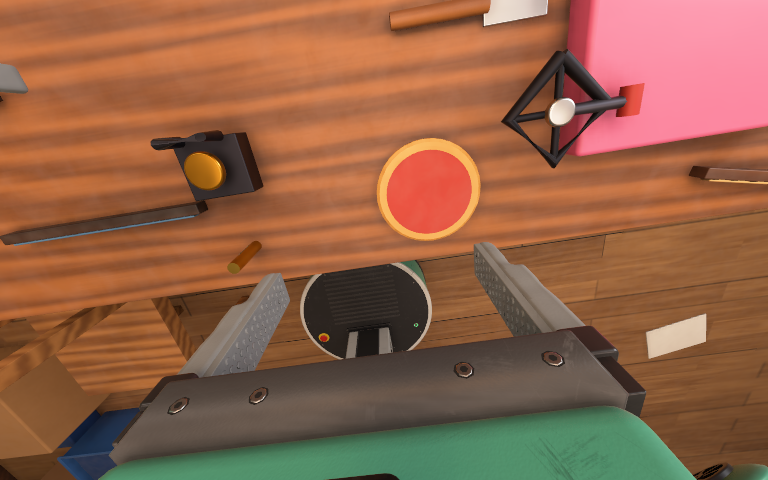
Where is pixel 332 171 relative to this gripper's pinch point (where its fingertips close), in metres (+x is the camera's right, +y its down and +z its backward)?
(-0.085, -0.136, -0.313)

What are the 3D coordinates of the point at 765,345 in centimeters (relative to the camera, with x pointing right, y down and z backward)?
(227.5, 62.9, -166.7)

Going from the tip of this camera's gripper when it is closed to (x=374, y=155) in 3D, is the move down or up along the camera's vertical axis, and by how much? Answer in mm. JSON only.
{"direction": "up", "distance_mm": 161}

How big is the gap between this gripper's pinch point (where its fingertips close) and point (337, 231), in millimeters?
367

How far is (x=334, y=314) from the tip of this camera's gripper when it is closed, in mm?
1112

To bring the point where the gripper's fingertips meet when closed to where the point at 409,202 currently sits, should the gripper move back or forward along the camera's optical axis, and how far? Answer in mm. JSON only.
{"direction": "forward", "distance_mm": 321}

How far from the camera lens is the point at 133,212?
49.2 cm

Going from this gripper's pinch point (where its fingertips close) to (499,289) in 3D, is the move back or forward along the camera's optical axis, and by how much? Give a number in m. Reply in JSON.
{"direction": "back", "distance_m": 0.041}

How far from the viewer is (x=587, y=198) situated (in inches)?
19.72

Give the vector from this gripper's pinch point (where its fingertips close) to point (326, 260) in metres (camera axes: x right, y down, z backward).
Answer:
(-0.108, 0.020, -0.379)

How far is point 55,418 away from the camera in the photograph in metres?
1.464

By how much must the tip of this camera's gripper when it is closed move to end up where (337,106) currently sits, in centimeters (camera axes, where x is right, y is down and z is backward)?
(-7.0, -22.9, -27.5)

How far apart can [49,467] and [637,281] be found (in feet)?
13.390

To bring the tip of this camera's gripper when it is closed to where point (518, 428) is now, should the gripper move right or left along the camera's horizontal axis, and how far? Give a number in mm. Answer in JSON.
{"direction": "right", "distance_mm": 28}

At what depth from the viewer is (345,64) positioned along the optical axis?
417 millimetres

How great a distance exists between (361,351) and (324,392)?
112.5 centimetres

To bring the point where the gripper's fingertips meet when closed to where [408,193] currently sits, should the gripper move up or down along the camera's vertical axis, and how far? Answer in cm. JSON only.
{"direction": "up", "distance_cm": 9.9}

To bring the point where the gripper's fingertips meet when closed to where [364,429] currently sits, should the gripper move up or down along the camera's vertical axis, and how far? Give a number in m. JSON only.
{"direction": "down", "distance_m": 0.020}

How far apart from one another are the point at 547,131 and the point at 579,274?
1.308 metres

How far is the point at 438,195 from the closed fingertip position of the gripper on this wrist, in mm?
345
